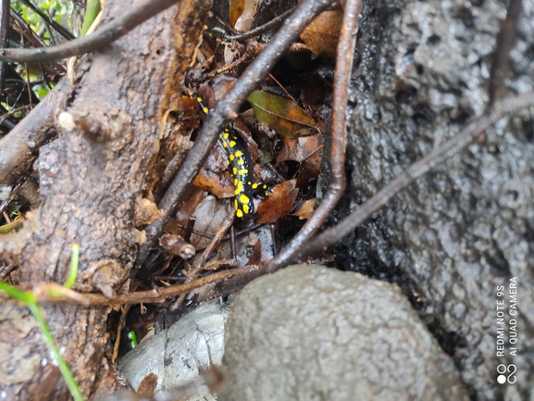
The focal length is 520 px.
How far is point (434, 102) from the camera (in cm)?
36.9
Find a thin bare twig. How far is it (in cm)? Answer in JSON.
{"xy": [261, 28], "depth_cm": 57.7}
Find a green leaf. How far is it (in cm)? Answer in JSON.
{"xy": [282, 115], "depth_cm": 65.2}
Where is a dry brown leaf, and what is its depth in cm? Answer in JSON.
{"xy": [324, 33], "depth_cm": 55.8}
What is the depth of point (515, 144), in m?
0.345
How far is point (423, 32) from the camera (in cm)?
37.3
